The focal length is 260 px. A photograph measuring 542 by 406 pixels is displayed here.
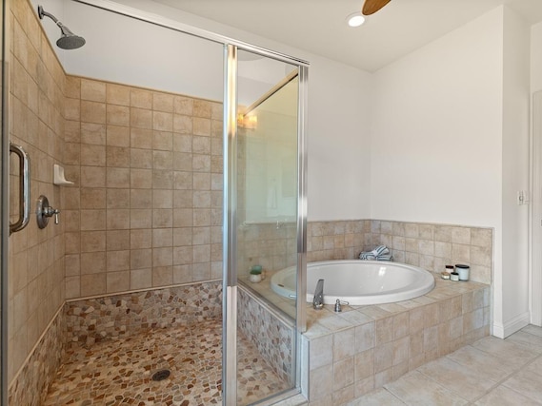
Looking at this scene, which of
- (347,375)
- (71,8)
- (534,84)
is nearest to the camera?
(347,375)

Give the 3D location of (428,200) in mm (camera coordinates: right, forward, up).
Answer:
(1525, 2548, 28)

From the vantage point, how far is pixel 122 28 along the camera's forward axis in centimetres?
201

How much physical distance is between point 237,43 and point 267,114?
1.47 ft

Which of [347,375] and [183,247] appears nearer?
[347,375]

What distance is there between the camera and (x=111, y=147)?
2.03 meters

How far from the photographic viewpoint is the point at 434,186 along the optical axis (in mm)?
2500

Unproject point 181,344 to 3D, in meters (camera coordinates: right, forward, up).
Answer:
(-0.68, 1.98, -1.08)

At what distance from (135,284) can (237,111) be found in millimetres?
1693

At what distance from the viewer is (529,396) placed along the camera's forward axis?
4.71 ft

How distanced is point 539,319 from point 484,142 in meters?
1.58

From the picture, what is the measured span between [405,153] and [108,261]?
295cm

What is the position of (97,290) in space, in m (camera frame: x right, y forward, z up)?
(-1.33, 1.99, -0.67)

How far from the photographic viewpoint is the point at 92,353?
1.85 metres

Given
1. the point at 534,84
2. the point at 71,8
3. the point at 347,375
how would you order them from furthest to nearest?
the point at 534,84
the point at 71,8
the point at 347,375

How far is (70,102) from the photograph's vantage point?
1.87m

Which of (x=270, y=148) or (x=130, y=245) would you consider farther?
(x=130, y=245)

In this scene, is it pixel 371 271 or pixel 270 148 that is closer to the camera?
pixel 270 148

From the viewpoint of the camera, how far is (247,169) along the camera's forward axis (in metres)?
1.41

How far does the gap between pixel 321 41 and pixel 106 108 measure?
2.01 m

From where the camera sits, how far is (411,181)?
2.70 meters

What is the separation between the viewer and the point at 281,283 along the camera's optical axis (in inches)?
62.4

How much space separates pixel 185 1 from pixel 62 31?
92cm
